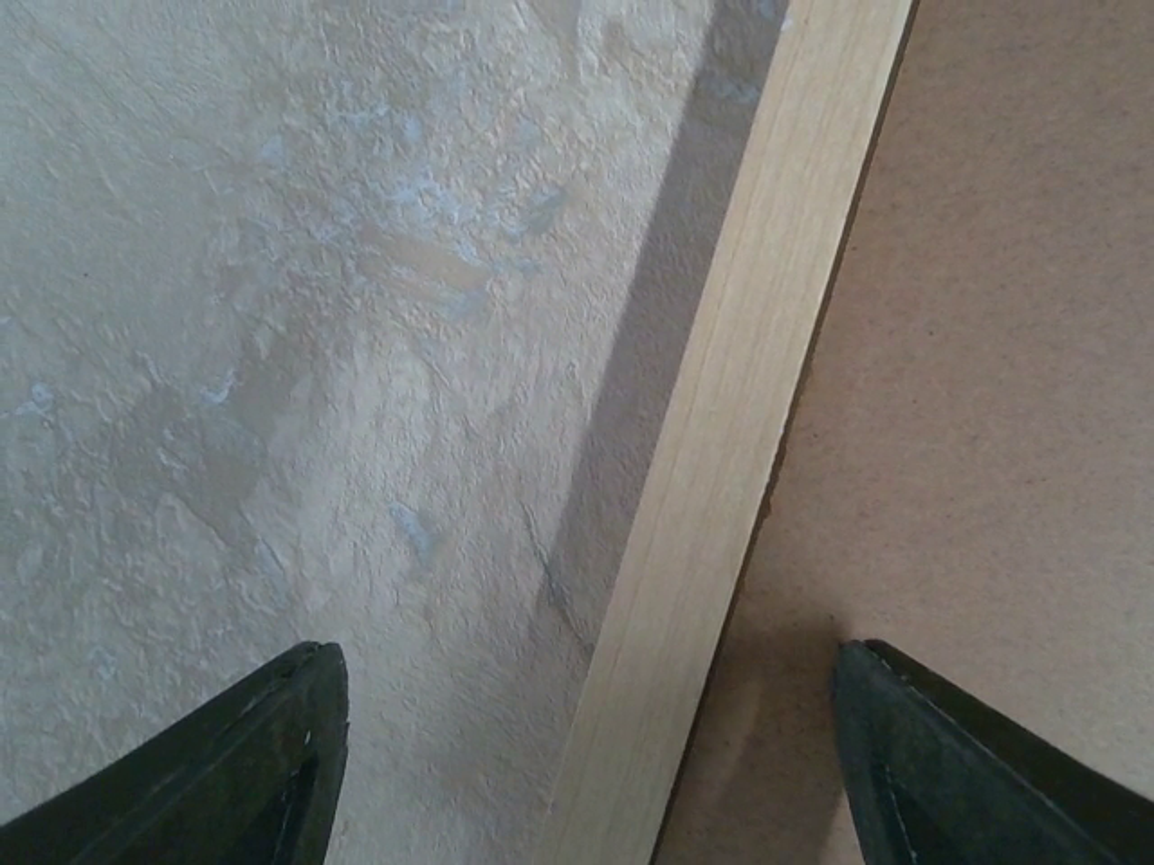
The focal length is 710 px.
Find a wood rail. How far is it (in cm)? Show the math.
Pixel: (722, 451)
Opposite edges: (666, 415), (777, 448)
Size in pixels = sqrt((777 - 666)^2 + (448 - 415)^2) = 116 px
Real size: about 1.6 cm
Depth = focal length * real size / size in pixels = 710 * 1.6 / 116 = 9.8 cm
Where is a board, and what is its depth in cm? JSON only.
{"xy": [992, 361], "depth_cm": 10.0}
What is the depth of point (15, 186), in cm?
12.8
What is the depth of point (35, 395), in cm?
12.7
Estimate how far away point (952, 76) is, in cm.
10.1
